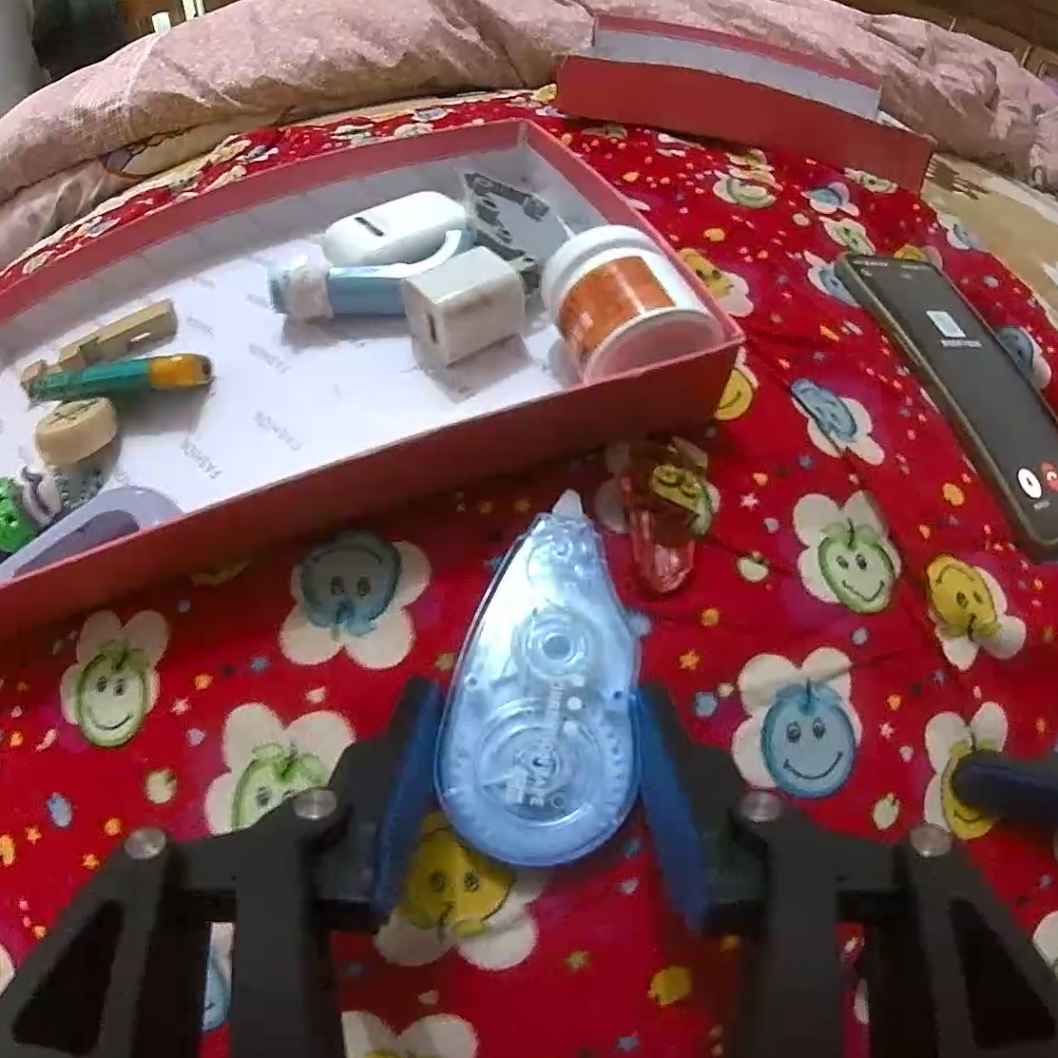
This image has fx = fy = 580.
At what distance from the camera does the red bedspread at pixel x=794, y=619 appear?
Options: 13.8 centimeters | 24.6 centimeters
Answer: 13.8 centimeters
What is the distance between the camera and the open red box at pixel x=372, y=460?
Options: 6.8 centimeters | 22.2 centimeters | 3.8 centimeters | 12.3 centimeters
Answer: 12.3 centimeters
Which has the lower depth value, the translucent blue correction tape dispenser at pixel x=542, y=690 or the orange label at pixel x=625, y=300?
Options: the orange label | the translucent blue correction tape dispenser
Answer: the translucent blue correction tape dispenser
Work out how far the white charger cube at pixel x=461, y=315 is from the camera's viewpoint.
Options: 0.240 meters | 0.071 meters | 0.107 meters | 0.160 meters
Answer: 0.160 meters
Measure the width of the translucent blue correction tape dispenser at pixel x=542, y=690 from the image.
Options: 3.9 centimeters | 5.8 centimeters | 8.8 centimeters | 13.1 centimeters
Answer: 3.9 centimeters
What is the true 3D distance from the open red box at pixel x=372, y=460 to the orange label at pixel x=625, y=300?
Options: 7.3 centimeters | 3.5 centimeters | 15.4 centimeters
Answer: 7.3 centimeters
